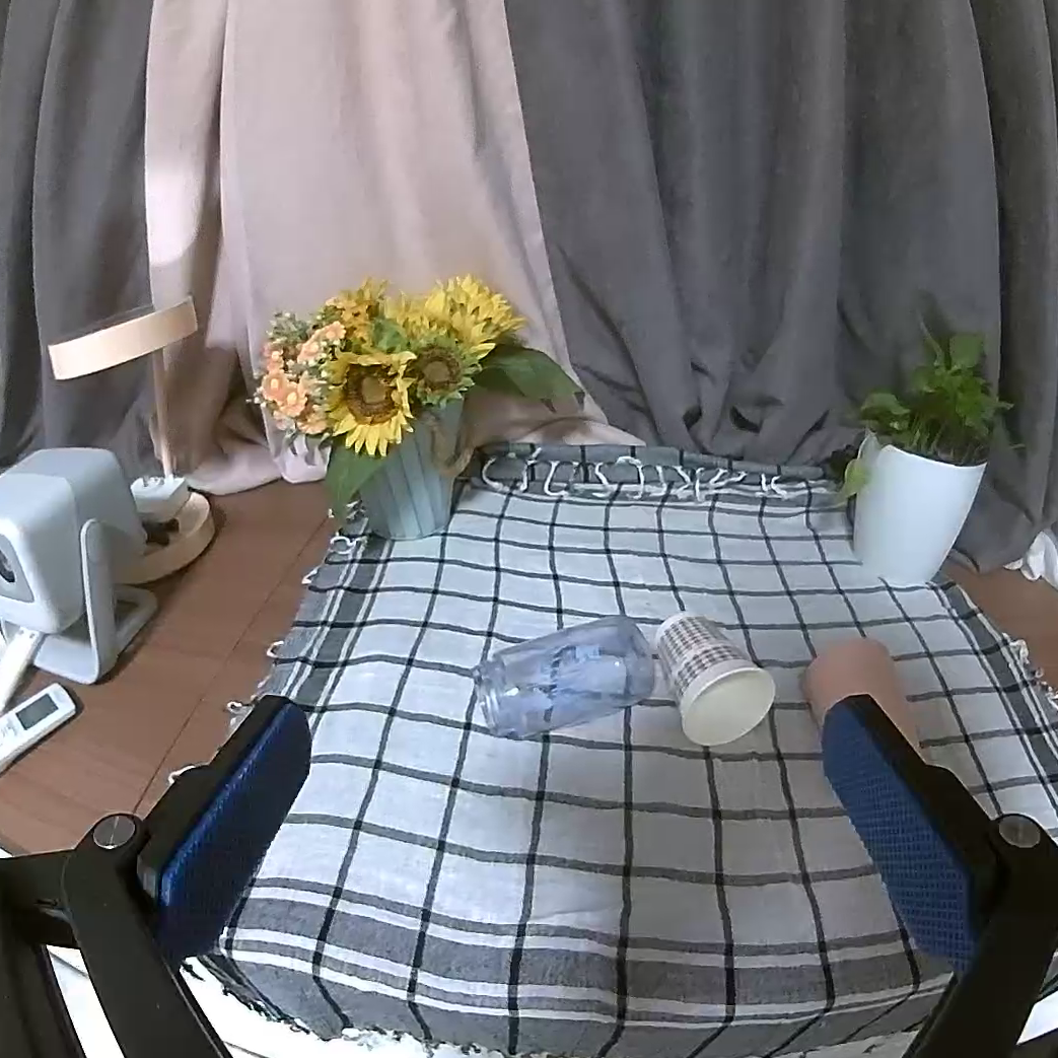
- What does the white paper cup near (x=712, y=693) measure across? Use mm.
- 61 millimeters
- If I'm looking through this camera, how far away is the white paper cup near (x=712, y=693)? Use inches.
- 15.8 inches
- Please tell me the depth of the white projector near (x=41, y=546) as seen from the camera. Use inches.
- 14.2 inches
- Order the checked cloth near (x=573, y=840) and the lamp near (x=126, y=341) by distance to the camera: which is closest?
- the checked cloth
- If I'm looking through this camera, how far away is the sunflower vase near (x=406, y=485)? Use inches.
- 24.3 inches
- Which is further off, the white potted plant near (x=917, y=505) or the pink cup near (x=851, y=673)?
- the white potted plant
